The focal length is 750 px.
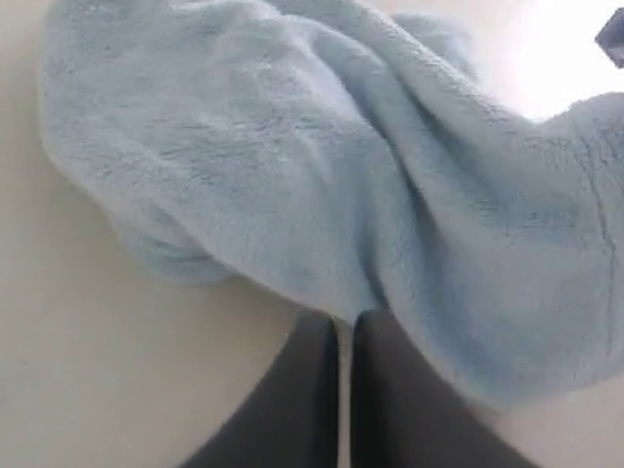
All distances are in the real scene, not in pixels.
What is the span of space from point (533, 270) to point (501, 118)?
0.193 feet

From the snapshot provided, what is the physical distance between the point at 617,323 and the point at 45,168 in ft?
0.82

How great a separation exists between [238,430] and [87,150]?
0.23 meters

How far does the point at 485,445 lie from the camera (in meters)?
0.08

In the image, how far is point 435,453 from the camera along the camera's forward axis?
2.96 inches

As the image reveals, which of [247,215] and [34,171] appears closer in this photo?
[247,215]

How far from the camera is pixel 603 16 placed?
586 mm

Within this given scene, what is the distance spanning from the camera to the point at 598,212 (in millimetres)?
266

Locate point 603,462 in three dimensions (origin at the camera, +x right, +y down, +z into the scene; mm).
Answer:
(145, 113, 376)

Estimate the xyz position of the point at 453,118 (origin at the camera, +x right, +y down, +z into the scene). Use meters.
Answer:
(0.054, -0.044, 0.283)

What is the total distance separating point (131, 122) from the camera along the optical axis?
0.975 ft

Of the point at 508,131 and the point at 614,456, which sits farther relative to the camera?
the point at 614,456

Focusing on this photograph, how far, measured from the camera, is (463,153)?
0.945 feet

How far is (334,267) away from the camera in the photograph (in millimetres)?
282

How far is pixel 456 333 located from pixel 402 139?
8.1cm

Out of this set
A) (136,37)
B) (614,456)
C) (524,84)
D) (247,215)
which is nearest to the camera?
(247,215)

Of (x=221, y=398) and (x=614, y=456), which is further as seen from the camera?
(x=614, y=456)

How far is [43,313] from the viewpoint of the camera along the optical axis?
0.31 meters

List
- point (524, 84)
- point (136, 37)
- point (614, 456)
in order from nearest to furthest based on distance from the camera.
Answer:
1. point (136, 37)
2. point (614, 456)
3. point (524, 84)

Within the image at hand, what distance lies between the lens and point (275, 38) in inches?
11.74

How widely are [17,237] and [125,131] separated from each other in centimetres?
7.2

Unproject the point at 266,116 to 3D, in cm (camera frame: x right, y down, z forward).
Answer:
(-1.7, -4.4, 28.3)

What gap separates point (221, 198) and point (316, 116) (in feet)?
0.16
